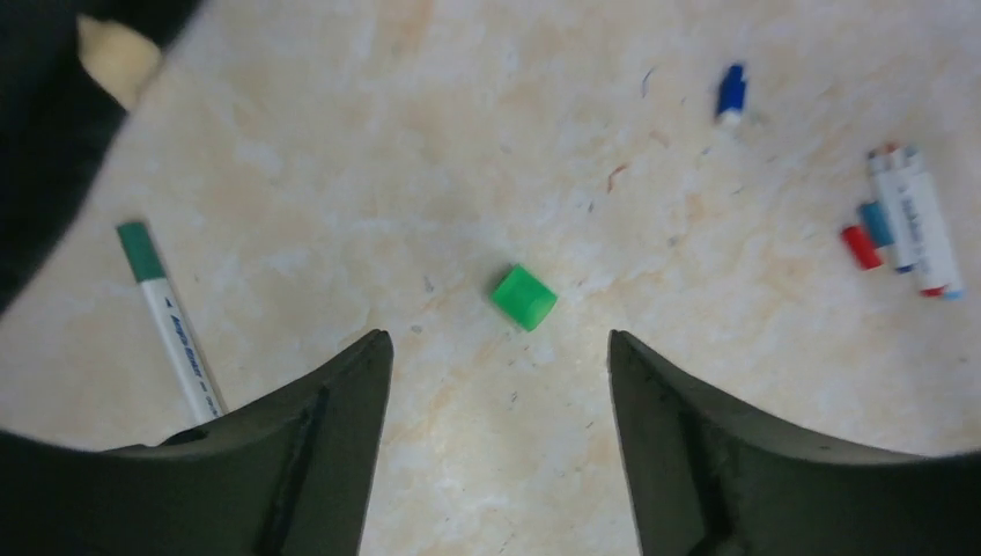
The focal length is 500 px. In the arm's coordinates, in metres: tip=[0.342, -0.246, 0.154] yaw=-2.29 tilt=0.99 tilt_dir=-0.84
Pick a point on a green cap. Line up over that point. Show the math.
Green cap: at (522, 295)
Spot straight below the gripper: (454, 337)
Offset right in the image ≈ 0.036 m
Offset up in the image ≈ 0.023 m
Image right, in the arm's axes = (cos(yaw), sin(yaw)) = (cos(-2.29), sin(-2.29)) = (-0.659, -0.752)
Image up, in the arm's axes = (-sin(yaw), cos(yaw)) = (0.752, -0.659)
Move = offset right × image right + offset up × image up = 0.036 × (-0.659, -0.752) + 0.023 × (0.752, -0.659) = (-0.006, -0.042) m
Target = tip + move = (0.342, -0.246) + (-0.006, -0.042) = (0.336, -0.288) m
Distance to move = √((-0.006)² + (-0.042)²) = 0.042 m
Lined up before moving (within 0.02 m)? 0.042 ≥ 0.02, so no
